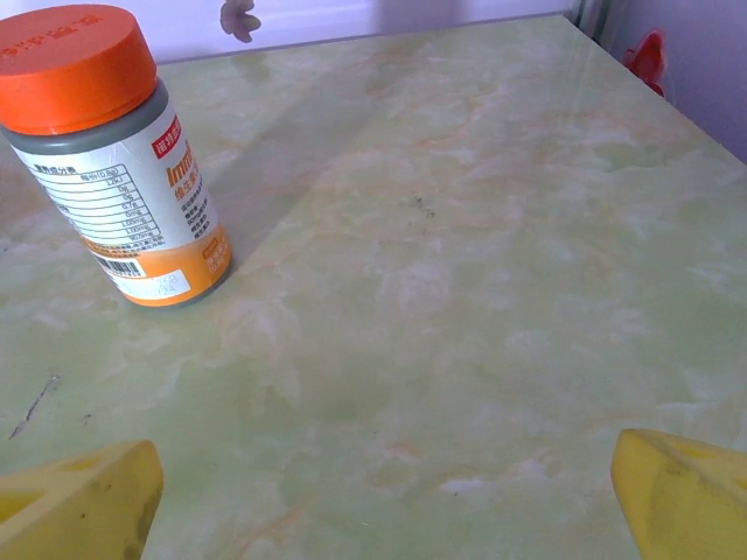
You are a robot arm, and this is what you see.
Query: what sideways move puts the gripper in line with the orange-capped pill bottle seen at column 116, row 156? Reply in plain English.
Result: Seen from the wrist camera, the orange-capped pill bottle seen at column 116, row 156 is offset from the fingertips by 0.086 meters to the left.
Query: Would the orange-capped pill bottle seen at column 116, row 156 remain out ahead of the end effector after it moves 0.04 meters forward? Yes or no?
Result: yes
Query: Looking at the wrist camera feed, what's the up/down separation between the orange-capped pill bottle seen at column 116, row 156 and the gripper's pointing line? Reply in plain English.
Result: According to the wrist camera, the orange-capped pill bottle seen at column 116, row 156 sits relative to the claw's center line at 0.047 meters up.
